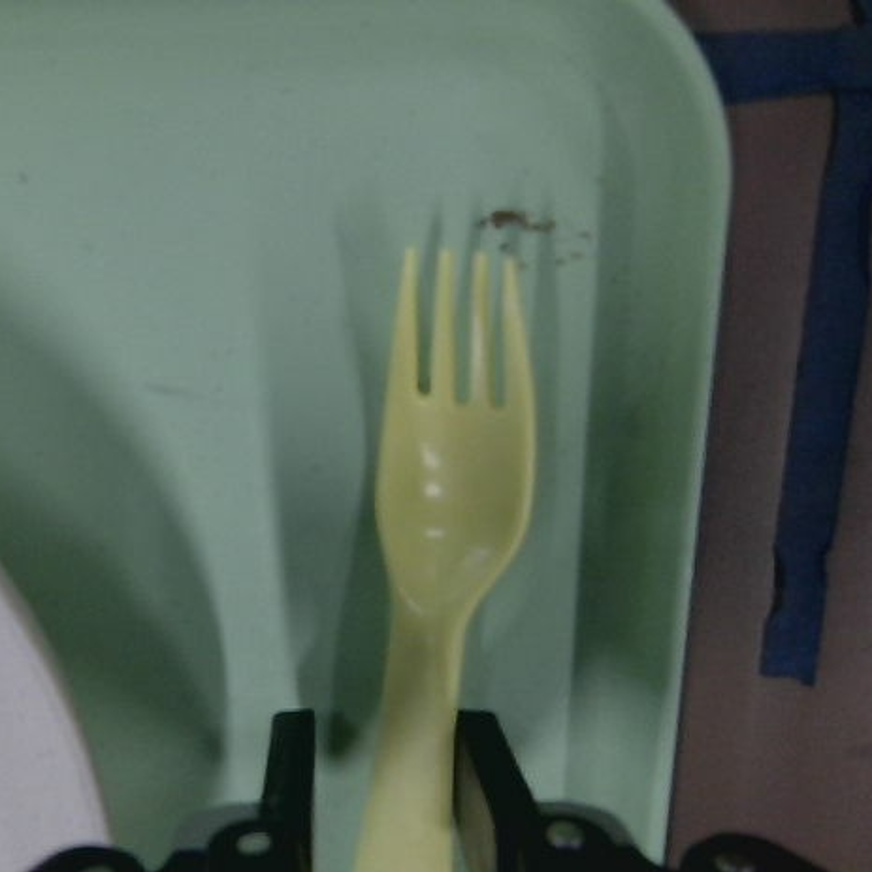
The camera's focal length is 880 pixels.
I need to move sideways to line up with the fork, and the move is 1.1 cm right.
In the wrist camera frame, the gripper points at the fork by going up.
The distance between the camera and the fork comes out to 14.2 cm.
